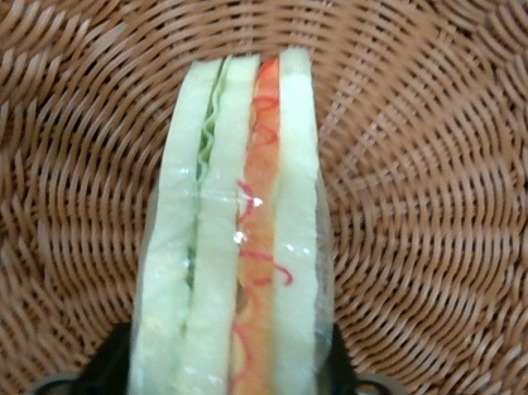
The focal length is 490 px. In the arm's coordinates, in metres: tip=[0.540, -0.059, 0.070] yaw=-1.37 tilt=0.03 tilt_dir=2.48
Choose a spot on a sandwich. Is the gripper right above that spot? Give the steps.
Sandwich: pixel (239, 297)
Spot straight below the gripper: (229, 344)
Error right in the picture ≈ 0.005 m
Error up in the picture ≈ 0.026 m
Picture right, in the arm's axes = (cos(yaw), sin(yaw)) = (cos(-1.37), sin(-1.37)) = (0.199, -0.980)
Picture up, in the arm's axes = (-sin(yaw), cos(yaw)) = (0.980, 0.199)
Move = error right * picture right + error up * picture up = 0.005 * (0.199, -0.980) + 0.026 * (0.980, 0.199) = (0.026, 0.000) m
Target = tip + move = (0.540, -0.059) + (0.026, 0.000) = (0.566, -0.059) m
Length of the move = sqrt(0.026^2 + 0.000^2) = 0.026 m
Lined up (within 0.02 m)? 0.026 >= 0.02, so no
